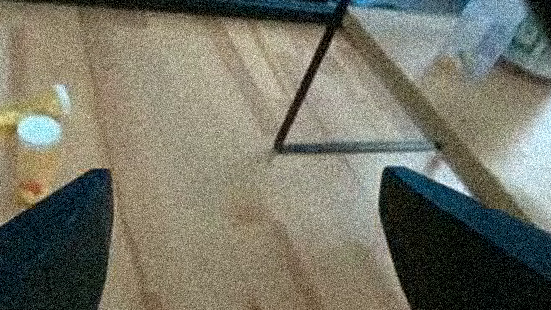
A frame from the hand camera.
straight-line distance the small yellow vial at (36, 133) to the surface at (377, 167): 0.311 meters
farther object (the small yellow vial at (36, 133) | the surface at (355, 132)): the surface at (355, 132)
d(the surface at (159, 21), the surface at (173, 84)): 0.117 meters
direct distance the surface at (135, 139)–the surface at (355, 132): 0.222 meters
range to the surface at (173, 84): 0.513 meters
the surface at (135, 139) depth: 0.443 meters
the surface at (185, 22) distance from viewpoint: 0.605 meters
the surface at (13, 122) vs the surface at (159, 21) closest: the surface at (13, 122)
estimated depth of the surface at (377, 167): 0.521 meters
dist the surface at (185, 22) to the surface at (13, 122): 0.258 meters
